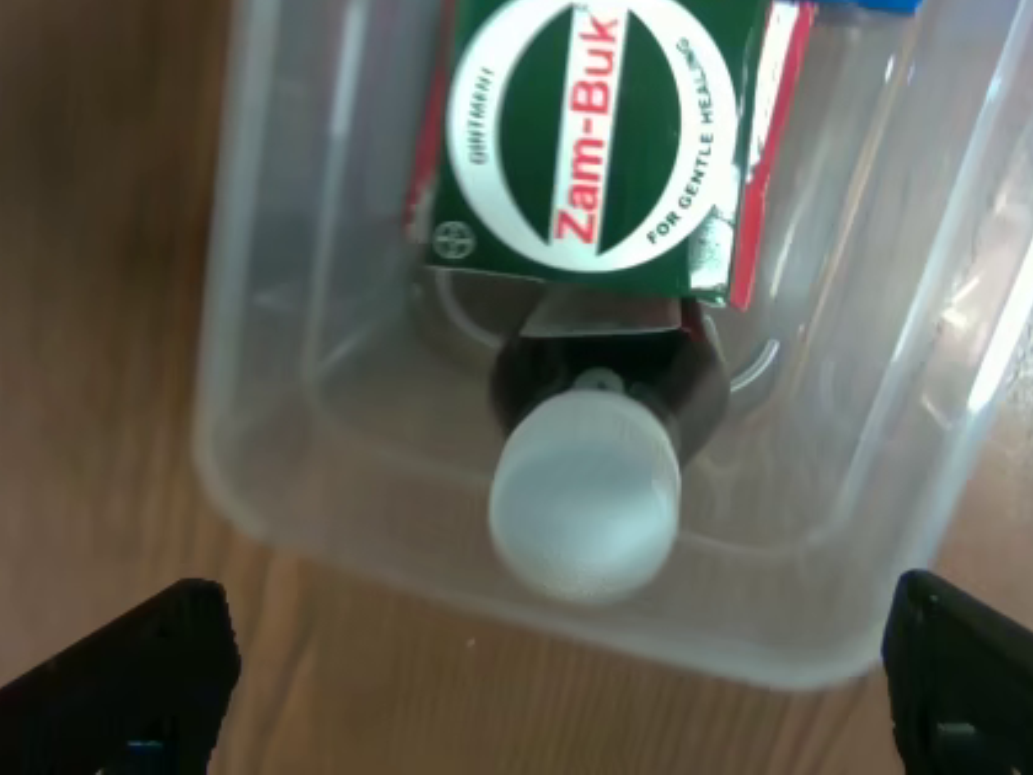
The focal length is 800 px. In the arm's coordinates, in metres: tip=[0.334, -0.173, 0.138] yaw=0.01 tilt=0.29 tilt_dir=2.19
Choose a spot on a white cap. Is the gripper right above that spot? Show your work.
White cap: pixel (586, 490)
Where the gripper would land: (565, 516)
Gap right in the image ≈ 0.003 m
Gap up in the image ≈ 0.003 m
Image right, in the arm's axes = (cos(yaw), sin(yaw)) = (cos(0.01), sin(0.01)) = (1.000, 0.010)
Image up, in the arm's axes = (-sin(yaw), cos(yaw)) = (-0.010, 1.000)
Move = gap right * image right + gap up * image up = 0.003 * (1.000, 0.010) + 0.003 * (-0.010, 1.000) = (0.003, 0.003) m
New position = tip + move = (0.334, -0.173) + (0.003, 0.003) = (0.337, -0.170) m
Distance to move = sqrt(0.003^2 + 0.003^2) = 0.004 m
Lined up (within 0.02 m)? 0.004 < 0.02, so yes
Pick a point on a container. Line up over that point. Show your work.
Container: pixel (957, 99)
Where the gripper would land: (565, 516)
Gap right in the image ≈ 0.085 m
Gap up in the image ≈ 0.070 m
Image right, in the arm's axes = (cos(yaw), sin(yaw)) = (cos(0.01), sin(0.01)) = (1.000, 0.010)
Image up, in the arm's axes = (-sin(yaw), cos(yaw)) = (-0.010, 1.000)
Move = gap right * image right + gap up * image up = 0.085 * (1.000, 0.010) + 0.070 * (-0.010, 1.000) = (0.084, 0.071) m
New position = tip + move = (0.334, -0.173) + (0.084, 0.071) = (0.418, -0.102) m
Distance to move = sqrt(0.084^2 + 0.071^2) = 0.110 m
Lined up to begin with (within 0.02 m)? 0.110 >= 0.02, so no
